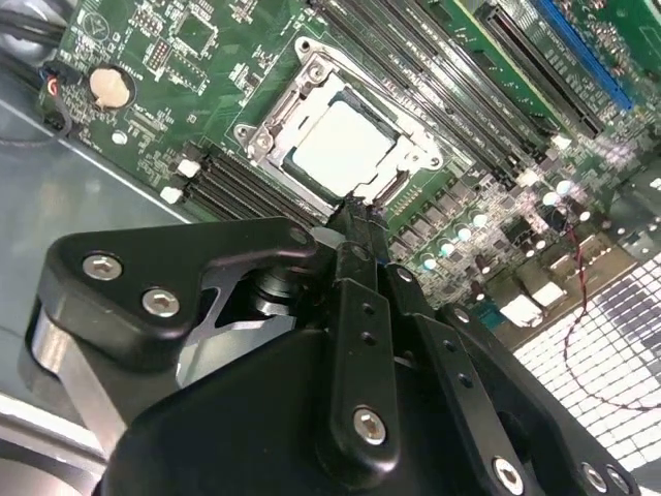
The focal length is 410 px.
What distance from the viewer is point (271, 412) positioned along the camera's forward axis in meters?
0.065

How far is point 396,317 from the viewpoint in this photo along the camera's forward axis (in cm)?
10.6

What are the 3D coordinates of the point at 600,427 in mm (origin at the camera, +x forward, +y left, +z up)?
(195, -131, -87)

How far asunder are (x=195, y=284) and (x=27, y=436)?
0.097 m

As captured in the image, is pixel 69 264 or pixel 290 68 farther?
pixel 290 68

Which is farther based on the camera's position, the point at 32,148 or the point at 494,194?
the point at 494,194

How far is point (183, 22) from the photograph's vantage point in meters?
0.198

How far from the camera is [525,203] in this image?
0.805 feet

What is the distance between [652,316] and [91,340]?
24.7cm

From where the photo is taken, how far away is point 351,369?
2.82 inches

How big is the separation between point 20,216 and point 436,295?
0.238m

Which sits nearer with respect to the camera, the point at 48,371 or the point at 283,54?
the point at 48,371

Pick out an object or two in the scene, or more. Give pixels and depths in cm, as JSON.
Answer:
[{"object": "cpu cover", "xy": [263, 135], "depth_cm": 22.0}]

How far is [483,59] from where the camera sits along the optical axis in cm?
19.2

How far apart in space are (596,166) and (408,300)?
188 millimetres

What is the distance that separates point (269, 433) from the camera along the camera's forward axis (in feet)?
0.202

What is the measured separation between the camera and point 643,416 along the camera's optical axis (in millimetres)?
183

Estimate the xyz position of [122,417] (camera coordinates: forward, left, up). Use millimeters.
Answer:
(60, 31, -26)
